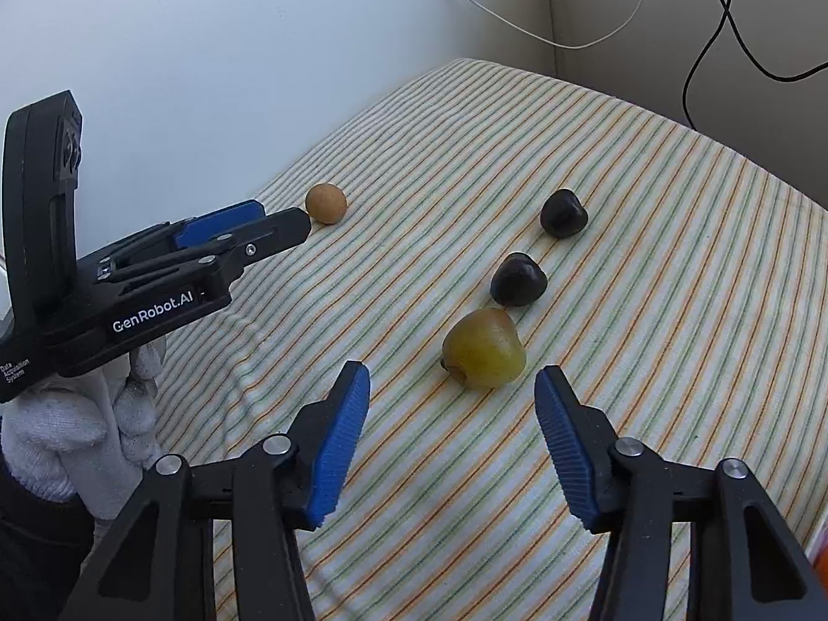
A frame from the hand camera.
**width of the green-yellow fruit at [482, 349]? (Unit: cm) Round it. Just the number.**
3

